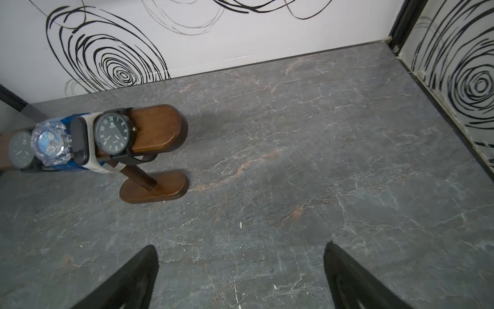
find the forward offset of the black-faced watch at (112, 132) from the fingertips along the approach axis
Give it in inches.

3.9

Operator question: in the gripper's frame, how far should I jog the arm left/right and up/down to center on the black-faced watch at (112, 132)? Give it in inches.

left 5.1, then up 1.1

